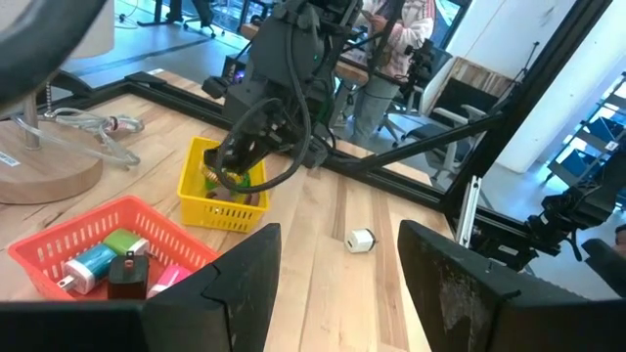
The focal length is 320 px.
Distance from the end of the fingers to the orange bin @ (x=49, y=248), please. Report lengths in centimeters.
The fingertips are 30.0 cm from the orange bin @ (x=49, y=248).
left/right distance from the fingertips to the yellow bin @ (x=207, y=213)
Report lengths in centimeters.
I'd say 14.7 cm left.
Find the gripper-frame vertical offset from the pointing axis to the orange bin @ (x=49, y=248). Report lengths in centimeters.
The up/down offset of the orange bin @ (x=49, y=248) from the tool axis, in the end effector's frame, is 9.8 cm down.
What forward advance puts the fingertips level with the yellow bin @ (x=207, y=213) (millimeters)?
Roughly 265 mm ahead of the tips.
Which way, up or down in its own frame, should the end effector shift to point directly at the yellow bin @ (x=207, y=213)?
For pointing at the yellow bin @ (x=207, y=213), the required vertical shift in gripper coordinates is down.
